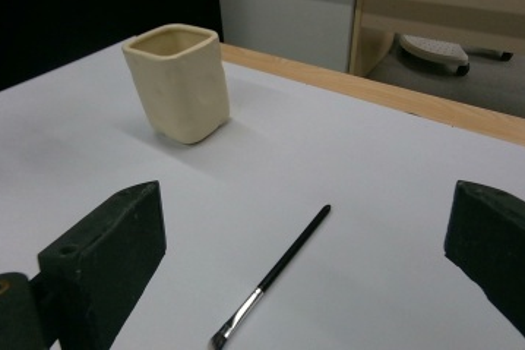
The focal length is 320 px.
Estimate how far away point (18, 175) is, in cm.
34.6
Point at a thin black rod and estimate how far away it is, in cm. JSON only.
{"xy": [312, 227], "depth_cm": 27.3}
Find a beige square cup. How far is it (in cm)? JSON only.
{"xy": [184, 110], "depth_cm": 33.2}
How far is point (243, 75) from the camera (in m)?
0.49
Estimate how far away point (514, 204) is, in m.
0.08
